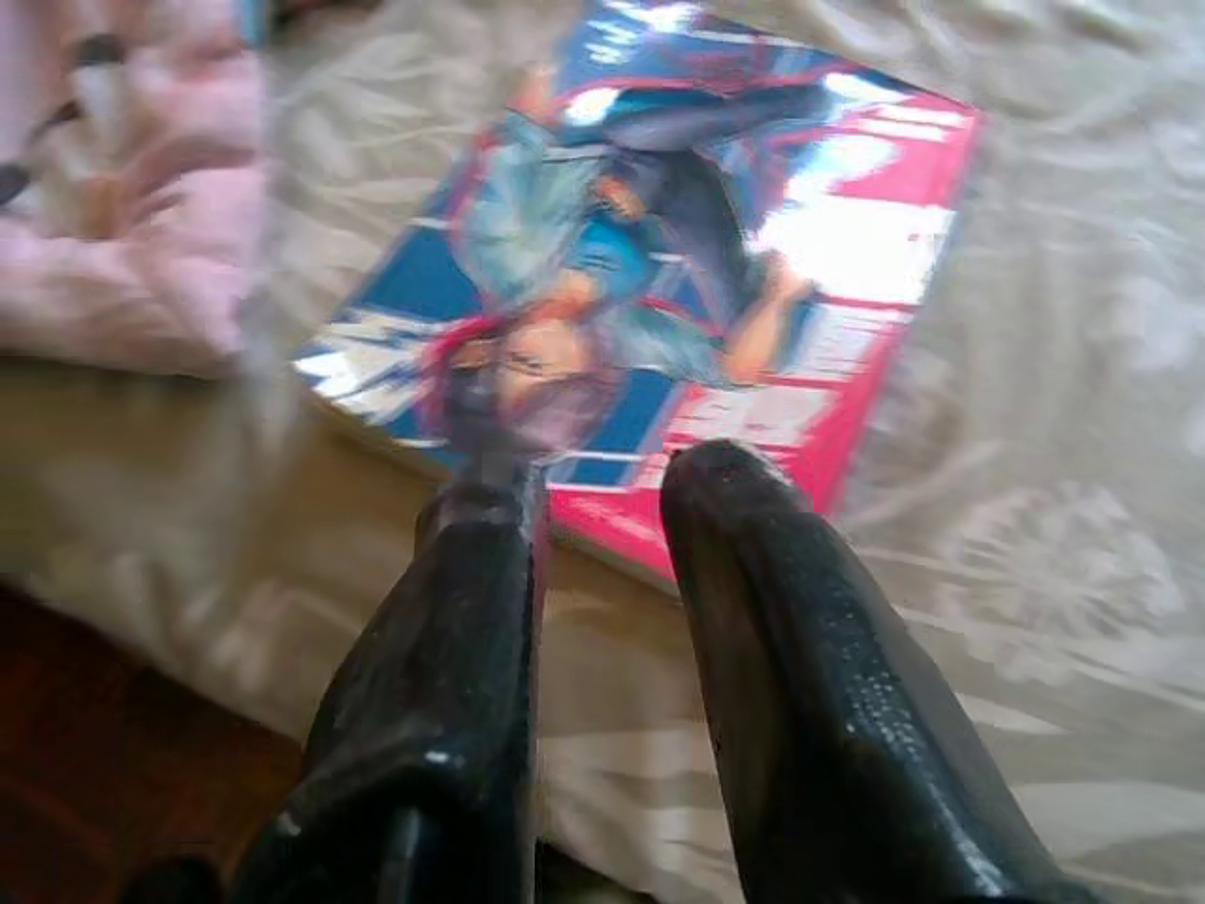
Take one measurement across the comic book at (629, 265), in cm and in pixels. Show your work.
Actual size ≈ 14.9 cm
Edge pixels: (442, 187), (883, 372)
Size in pixels = √((883 − 442)² + (372 − 187)²) = 478 px
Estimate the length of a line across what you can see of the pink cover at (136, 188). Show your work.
Actual size ≈ 7.9 cm
Edge pixels: (27, 188), (264, 188)
Size in pixels = 264 − 27 = 237 px
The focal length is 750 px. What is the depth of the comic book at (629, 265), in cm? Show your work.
Depth = focal length × actual size / size in pixels = 750 × 14.9 / 478 = 23.4 cm
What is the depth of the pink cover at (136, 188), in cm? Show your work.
Depth = focal length × actual size / size in pixels = 750 × 7.9 / 237 = 25.0 cm
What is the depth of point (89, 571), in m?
0.240
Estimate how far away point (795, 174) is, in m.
0.256
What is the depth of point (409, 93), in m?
0.278
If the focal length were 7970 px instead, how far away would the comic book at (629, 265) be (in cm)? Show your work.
Depth = focal length × actual size / size in pixels = 7970 × 14.9 / 478 = 248.4 cm
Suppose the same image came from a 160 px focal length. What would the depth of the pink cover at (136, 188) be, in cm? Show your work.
Depth = focal length × actual size / size in pixels = 160 × 7.9 / 237 = 5.3 cm
